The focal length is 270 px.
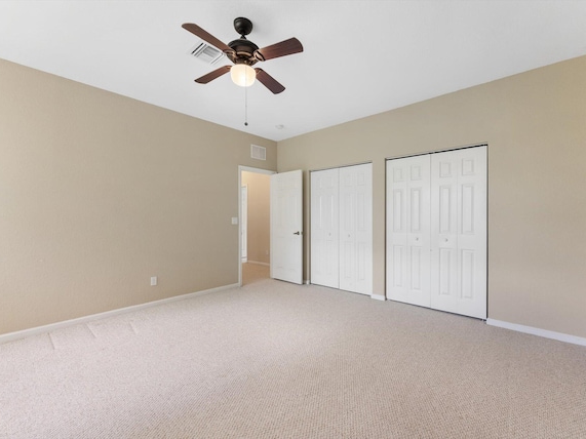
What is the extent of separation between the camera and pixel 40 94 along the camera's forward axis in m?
2.94

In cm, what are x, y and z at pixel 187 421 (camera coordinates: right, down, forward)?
(-64, 122, 164)

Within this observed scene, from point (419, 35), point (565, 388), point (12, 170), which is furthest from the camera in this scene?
point (12, 170)

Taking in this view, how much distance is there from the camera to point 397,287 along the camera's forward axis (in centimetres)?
386

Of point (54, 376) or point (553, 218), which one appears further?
point (553, 218)

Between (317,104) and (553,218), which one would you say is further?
(317,104)

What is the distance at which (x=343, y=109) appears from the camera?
3.90 metres

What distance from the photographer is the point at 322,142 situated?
186 inches

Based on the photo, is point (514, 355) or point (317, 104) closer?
point (514, 355)

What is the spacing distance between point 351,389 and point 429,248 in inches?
90.9

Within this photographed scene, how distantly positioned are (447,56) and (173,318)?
13.6ft

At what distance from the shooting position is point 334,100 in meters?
3.60

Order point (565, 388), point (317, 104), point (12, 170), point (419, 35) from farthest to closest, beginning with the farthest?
point (317, 104) → point (12, 170) → point (419, 35) → point (565, 388)

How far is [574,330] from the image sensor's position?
100 inches

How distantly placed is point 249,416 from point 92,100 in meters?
3.77

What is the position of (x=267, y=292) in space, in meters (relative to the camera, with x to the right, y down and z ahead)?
(-0.42, 1.21, 4.42)

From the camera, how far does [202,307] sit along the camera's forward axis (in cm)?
372

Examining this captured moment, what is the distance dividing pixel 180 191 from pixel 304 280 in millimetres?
2631

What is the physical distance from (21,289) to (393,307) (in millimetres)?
4287

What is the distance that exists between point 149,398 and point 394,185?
11.9 ft

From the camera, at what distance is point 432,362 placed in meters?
2.24

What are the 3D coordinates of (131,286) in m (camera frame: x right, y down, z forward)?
(-2.12, 0.88, 3.58)

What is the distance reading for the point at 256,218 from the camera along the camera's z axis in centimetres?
717
